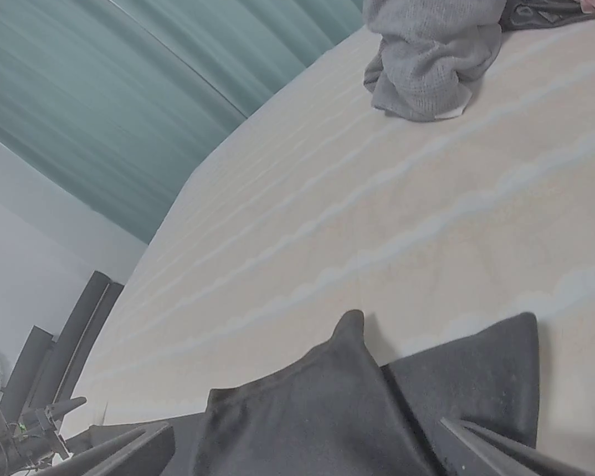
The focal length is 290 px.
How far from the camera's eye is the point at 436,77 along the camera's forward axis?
204 millimetres

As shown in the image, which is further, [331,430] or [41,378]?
[41,378]

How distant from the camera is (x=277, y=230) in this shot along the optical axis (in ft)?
1.048

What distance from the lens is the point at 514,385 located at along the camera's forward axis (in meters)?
0.078

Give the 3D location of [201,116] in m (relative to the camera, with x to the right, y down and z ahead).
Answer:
(-0.556, -0.726, 1.616)

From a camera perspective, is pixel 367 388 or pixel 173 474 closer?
pixel 367 388

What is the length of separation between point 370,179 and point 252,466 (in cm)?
23.6

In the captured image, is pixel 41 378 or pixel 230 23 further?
pixel 41 378

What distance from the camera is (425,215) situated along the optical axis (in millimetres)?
180

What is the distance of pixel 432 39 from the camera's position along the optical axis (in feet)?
0.706

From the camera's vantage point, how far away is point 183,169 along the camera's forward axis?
1.928 meters

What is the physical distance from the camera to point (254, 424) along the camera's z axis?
155mm

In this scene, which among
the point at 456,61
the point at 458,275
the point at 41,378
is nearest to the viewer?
the point at 458,275

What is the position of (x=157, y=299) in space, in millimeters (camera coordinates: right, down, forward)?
(-283, 117, 532)

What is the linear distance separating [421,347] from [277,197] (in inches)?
11.37

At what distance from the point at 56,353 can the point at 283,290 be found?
2.335 m

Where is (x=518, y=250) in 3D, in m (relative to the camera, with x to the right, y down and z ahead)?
(0.110, 0.003, 0.122)

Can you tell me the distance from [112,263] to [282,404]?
265.6cm

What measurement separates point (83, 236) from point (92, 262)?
9.73 inches

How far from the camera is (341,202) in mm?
260

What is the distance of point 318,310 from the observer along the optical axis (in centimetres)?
19.5

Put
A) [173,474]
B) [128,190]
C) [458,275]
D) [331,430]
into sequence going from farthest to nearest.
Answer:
[128,190], [173,474], [458,275], [331,430]

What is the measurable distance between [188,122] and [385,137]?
1.679 m
